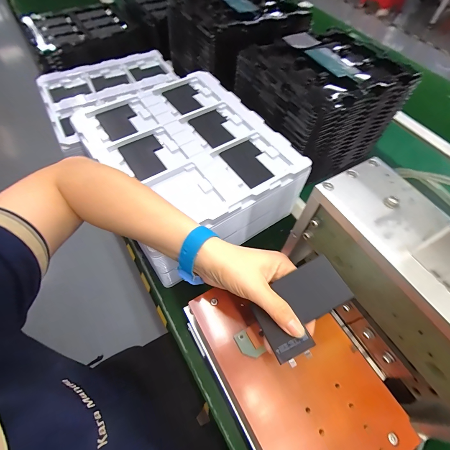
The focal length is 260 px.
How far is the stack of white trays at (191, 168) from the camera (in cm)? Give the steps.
Opposite edges: (84, 107), (274, 225)
Real size ≈ 42.3 cm
Apparent size = √((274 − 84)² + (225 − 107)²) = 224 px
Distance = focal length × real size / apparent size = 260 × 42.3 / 224 = 49.1 cm
